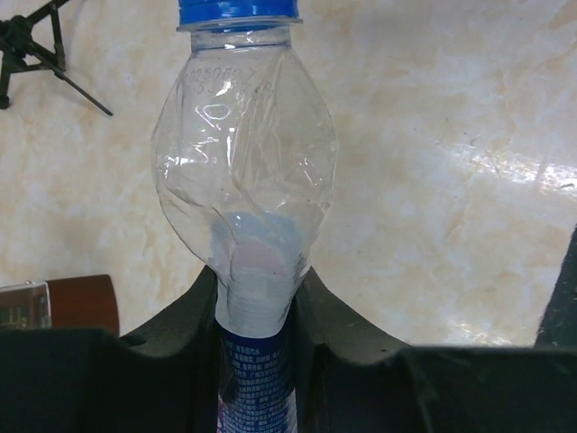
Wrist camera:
far object pixel (69, 176) vs the blue-and-white label @ (255, 388) - pixel (69, 176)
pixel (162, 298) z-depth - 341 mm
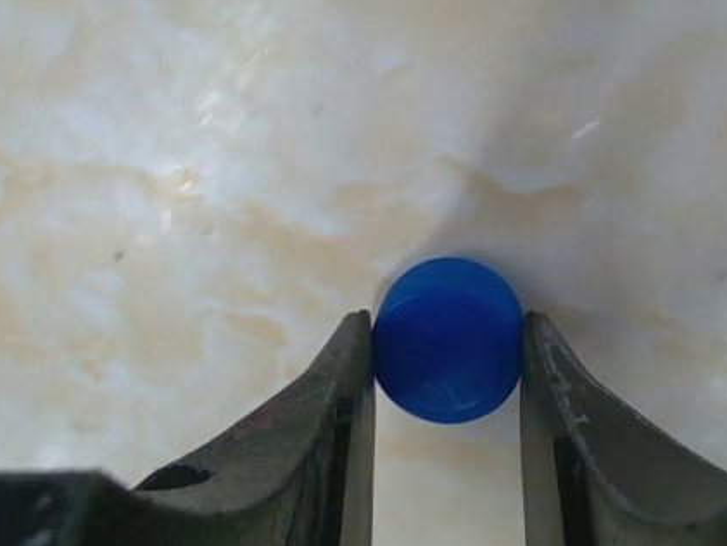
far object pixel (142, 308) vs the blue cap @ (446, 342) - pixel (142, 308)
pixel (491, 488) z-depth - 161 mm
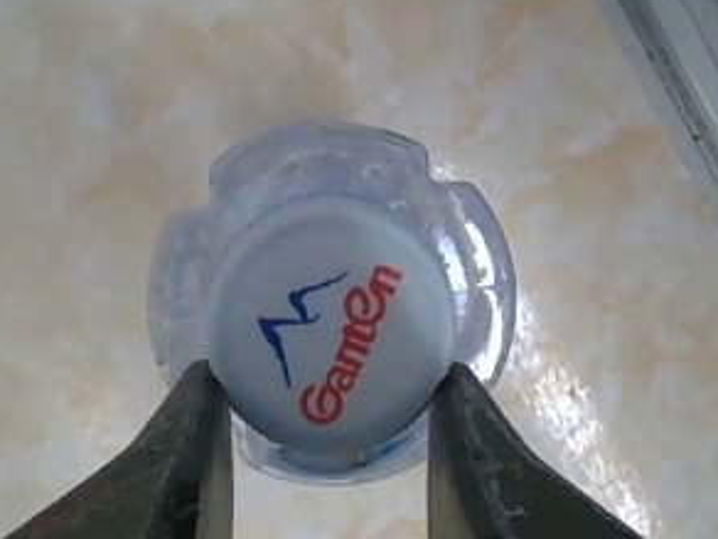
far object the printed white cap @ (335, 318) vs pixel (87, 338) - pixel (87, 338)
pixel (252, 323) z-depth - 134 mm
